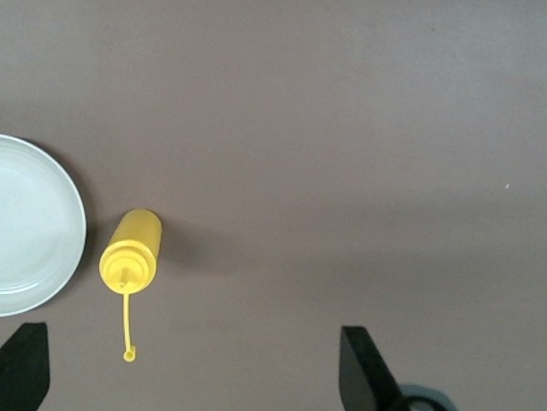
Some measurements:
forward gap from fingertips along the approach axis to the yellow squeeze bottle (millimetres) ... 245
lateral correction for the yellow squeeze bottle ... left
